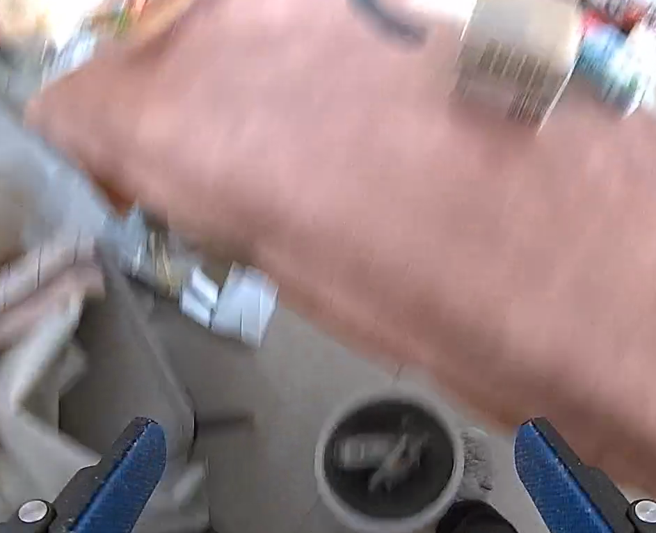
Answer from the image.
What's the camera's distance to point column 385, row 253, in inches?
10.5

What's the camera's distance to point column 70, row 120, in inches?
13.1

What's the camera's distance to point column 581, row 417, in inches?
9.2

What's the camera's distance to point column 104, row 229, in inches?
25.4

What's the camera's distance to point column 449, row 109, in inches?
11.7

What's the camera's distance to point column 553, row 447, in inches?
3.4

